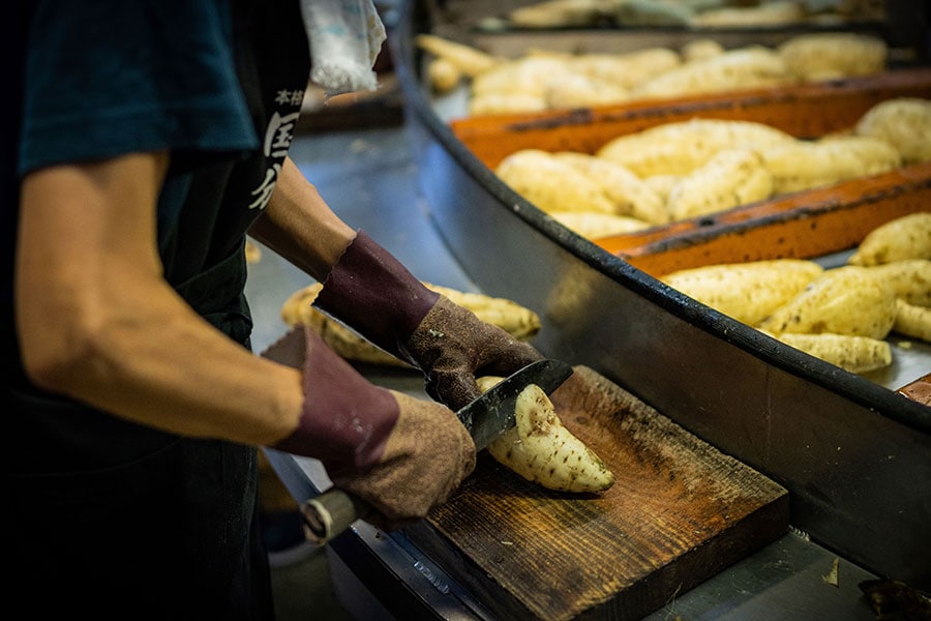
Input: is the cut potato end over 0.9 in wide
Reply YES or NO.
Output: YES
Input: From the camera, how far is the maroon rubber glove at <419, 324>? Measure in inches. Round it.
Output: 47
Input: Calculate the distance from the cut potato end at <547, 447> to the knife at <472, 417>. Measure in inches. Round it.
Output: 3
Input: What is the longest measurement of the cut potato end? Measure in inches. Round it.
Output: 6
